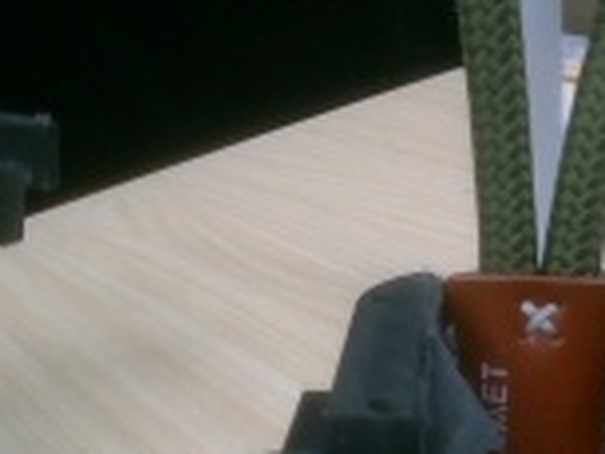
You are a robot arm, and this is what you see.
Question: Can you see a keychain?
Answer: yes

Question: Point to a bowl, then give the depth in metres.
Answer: no bowl in view

